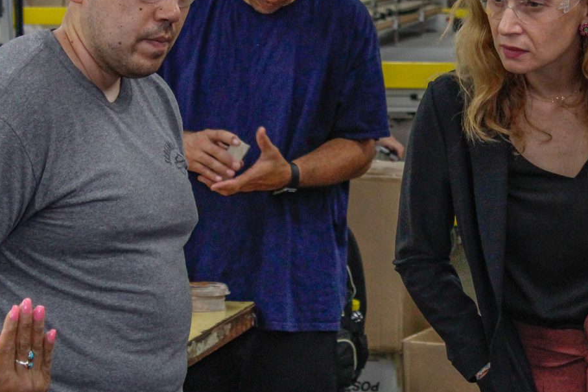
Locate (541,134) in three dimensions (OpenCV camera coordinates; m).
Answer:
(0.41, -0.10, 2.07)

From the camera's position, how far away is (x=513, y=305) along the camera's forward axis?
2024 mm

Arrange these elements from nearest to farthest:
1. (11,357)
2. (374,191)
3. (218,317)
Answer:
(11,357) < (218,317) < (374,191)

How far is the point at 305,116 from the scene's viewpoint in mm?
2890

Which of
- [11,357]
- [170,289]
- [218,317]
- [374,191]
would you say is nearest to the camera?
[11,357]

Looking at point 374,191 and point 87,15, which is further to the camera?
point 374,191

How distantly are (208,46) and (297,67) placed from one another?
0.20 metres

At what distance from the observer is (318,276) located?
2852 mm

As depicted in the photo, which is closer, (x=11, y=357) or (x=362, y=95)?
(x=11, y=357)

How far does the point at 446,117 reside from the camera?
6.94ft

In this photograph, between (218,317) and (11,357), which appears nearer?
(11,357)

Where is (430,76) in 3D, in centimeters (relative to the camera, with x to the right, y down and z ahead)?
(72, -63, 673)

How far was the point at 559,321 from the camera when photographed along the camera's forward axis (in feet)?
6.53

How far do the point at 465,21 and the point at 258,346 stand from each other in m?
1.04

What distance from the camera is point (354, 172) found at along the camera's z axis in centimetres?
290

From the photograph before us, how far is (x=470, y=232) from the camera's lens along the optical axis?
6.76 ft

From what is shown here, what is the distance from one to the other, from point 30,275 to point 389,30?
5.90m

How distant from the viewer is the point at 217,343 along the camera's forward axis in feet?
8.42

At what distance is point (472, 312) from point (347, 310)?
4.21 ft

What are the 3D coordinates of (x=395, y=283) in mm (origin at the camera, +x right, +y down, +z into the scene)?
(356, 305, 4444)

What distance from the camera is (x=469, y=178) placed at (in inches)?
81.6

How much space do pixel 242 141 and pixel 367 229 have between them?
1.83m

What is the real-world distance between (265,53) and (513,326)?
3.47ft
